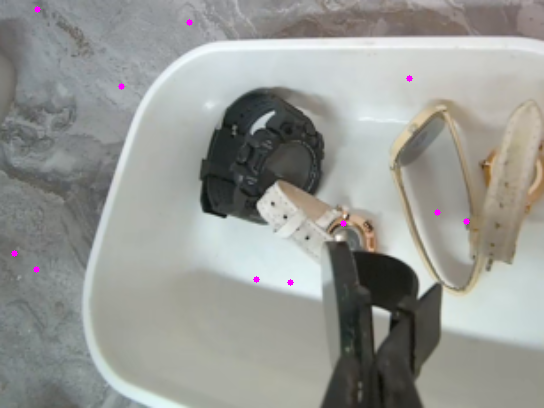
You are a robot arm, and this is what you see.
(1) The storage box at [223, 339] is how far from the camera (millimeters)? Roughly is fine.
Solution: 274 mm
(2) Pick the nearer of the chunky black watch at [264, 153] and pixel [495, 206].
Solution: pixel [495, 206]
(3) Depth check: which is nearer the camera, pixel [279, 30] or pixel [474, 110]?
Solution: pixel [474, 110]
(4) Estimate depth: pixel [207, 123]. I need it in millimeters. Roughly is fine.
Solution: 270 mm
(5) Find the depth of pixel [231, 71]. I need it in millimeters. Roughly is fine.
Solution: 250 mm
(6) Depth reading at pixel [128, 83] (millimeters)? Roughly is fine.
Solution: 376 mm
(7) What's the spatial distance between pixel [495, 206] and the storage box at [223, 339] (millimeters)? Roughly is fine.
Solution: 184 mm
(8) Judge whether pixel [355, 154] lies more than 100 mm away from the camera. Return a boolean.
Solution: true
